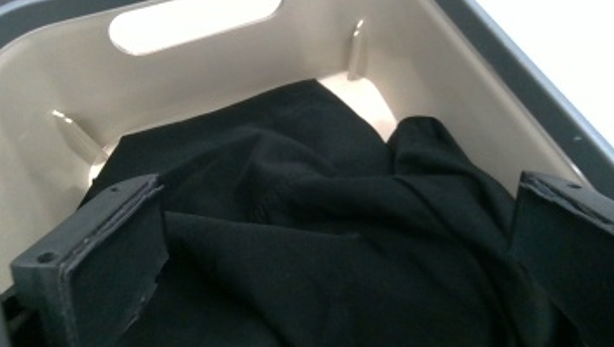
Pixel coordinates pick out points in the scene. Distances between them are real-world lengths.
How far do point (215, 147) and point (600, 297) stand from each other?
6.44 inches

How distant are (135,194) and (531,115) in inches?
4.94

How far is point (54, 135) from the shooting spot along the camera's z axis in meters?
0.174

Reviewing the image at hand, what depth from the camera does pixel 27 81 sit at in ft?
0.505

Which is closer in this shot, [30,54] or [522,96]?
[522,96]

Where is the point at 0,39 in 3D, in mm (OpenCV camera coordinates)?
(-119, -52, 141)

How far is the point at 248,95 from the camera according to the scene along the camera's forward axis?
221 millimetres

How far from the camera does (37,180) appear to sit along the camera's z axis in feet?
0.509

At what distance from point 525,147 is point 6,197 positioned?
0.616 ft

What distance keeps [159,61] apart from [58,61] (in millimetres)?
43

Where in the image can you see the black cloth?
(321,244)

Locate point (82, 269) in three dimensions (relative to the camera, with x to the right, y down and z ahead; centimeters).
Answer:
(-3.7, 1.6, 6.1)

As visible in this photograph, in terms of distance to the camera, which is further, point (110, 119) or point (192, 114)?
point (192, 114)

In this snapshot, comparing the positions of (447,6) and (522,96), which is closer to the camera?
(522,96)

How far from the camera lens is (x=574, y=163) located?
0.391 ft

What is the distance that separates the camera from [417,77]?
0.613 ft

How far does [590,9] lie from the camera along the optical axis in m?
0.261

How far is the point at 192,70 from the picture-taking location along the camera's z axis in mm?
194
